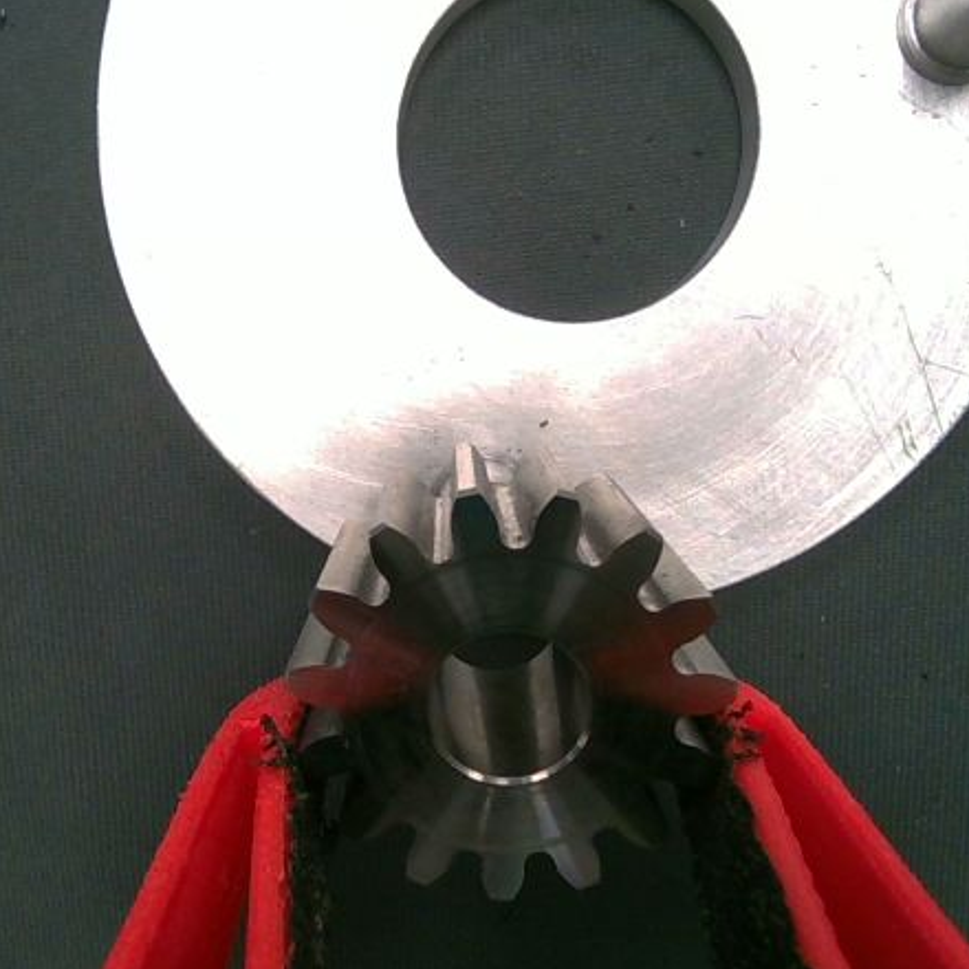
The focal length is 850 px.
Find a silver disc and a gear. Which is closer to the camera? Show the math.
Silver disc: pixel (756, 406), depth ≈ 12.6 cm
Gear: pixel (527, 617), depth ≈ 7.7 cm
Depths: 7.7 < 12.6
Closer to the camera: gear
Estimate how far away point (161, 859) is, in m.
0.067
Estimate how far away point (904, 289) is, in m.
0.122
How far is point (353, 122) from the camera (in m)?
0.121
